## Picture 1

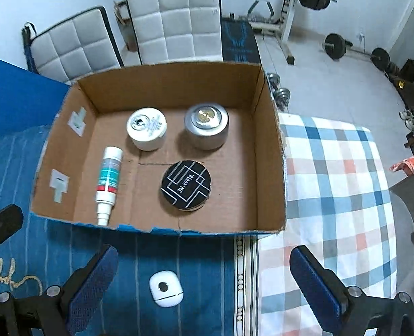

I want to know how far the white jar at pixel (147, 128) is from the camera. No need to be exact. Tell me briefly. Depth: 32 cm.
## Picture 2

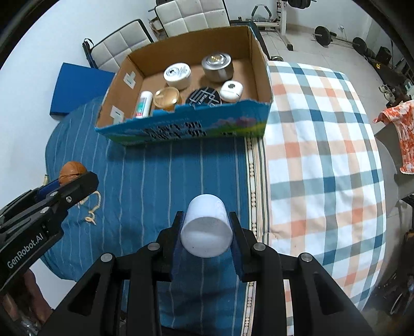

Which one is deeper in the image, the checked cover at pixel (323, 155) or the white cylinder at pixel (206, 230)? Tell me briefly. The checked cover.
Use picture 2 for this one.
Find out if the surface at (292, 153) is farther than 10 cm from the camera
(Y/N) Y.
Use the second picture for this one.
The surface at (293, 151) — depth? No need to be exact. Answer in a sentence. Its depth is about 26 cm.
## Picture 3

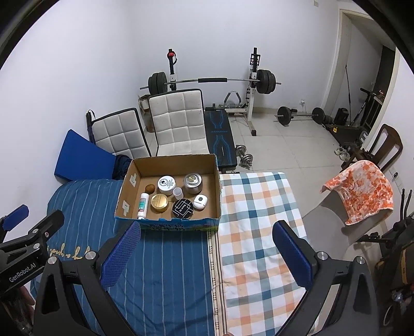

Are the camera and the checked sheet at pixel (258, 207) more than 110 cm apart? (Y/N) N.
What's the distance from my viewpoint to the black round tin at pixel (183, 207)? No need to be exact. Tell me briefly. Estimated at 52 cm.
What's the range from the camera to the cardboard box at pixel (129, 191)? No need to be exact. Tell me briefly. Estimated at 53 cm.
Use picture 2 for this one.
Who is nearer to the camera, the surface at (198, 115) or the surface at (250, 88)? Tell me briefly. The surface at (198, 115), by the look of it.
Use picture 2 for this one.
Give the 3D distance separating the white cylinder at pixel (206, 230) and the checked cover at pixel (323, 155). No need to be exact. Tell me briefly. 27 cm
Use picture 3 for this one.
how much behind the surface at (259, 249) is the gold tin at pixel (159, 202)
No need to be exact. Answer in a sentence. My estimate is 9 cm.
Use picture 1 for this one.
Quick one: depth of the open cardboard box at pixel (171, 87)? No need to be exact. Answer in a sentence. Its depth is about 33 cm.
